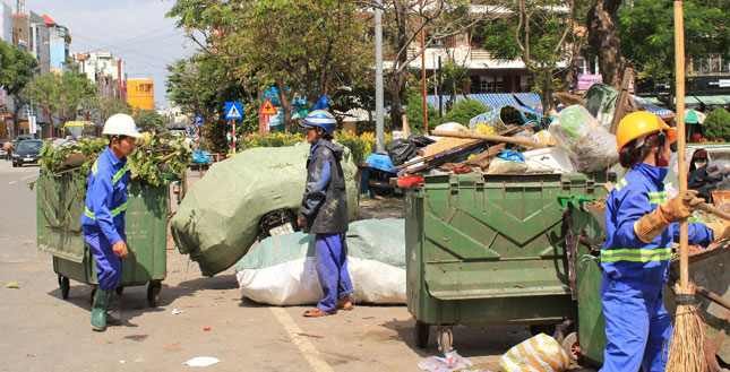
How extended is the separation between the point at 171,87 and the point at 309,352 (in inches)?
2596

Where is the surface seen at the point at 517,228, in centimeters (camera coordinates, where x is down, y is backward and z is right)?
(29, -544, 102)

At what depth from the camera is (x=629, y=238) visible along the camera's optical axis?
3.79 meters

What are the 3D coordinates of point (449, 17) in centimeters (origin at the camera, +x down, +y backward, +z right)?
(-381, -1841, 192)

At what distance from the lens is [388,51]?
2794 cm

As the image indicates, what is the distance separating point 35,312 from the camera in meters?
7.19

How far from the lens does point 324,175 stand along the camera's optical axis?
7.09m

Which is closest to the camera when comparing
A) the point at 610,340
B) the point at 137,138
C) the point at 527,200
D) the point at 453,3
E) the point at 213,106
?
the point at 610,340

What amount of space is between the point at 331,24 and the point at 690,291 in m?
13.5

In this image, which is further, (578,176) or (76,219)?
(76,219)

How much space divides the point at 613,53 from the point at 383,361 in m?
6.47

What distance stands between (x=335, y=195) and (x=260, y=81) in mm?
19248

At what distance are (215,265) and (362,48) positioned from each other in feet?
39.9

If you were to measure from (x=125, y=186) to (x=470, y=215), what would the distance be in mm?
2923

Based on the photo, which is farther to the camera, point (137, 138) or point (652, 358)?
point (137, 138)

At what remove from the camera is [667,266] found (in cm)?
390

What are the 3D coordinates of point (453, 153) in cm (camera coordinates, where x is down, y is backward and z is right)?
(-26, -636, 69)

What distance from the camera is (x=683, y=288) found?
3.79m

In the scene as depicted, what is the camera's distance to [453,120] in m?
31.8

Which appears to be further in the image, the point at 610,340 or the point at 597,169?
the point at 597,169

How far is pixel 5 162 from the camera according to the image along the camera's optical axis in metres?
49.4

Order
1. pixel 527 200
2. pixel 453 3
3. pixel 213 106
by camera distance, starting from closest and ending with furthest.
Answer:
pixel 527 200 < pixel 453 3 < pixel 213 106

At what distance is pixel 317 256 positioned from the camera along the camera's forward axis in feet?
23.1
